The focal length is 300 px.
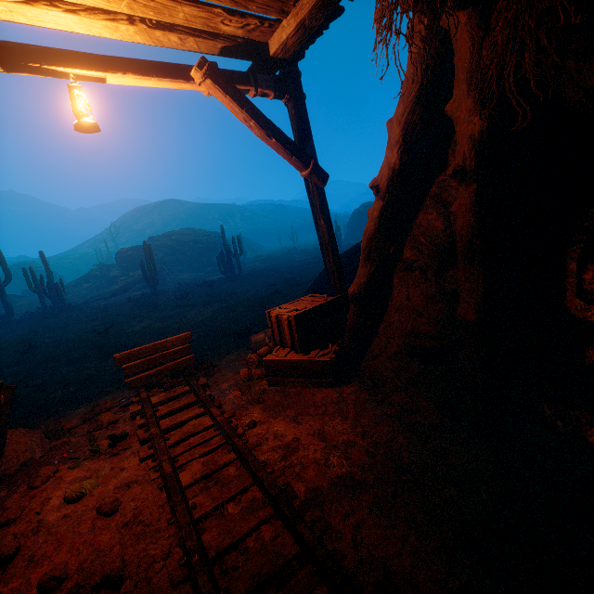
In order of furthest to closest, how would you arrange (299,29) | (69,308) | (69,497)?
(69,308), (299,29), (69,497)

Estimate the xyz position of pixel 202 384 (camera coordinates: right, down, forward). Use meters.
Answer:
(-1.57, 1.47, 4.96)

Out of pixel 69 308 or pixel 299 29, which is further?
pixel 69 308

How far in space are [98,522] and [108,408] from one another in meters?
2.82

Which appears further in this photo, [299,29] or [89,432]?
[89,432]

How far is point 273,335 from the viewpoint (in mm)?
4793

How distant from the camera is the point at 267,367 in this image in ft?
14.7

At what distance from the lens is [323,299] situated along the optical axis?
4.79 m

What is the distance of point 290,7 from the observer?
3.07 metres

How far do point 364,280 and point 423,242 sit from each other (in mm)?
900

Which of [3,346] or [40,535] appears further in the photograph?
[3,346]

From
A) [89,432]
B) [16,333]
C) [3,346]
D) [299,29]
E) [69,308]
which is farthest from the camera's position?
[69,308]

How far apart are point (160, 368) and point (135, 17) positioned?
14.8 feet

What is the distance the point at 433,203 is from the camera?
319 cm

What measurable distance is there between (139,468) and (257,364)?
210cm

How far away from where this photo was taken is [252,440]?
134 inches

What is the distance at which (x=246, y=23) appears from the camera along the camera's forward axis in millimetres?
3203

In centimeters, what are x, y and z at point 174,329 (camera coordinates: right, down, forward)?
(-440, 118, 1062)

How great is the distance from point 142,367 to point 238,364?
181cm

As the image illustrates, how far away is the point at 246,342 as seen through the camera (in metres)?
7.89

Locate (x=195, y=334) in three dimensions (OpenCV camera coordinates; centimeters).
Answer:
(-329, 122, 961)

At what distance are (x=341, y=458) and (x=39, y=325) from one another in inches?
719

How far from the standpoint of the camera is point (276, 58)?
368cm
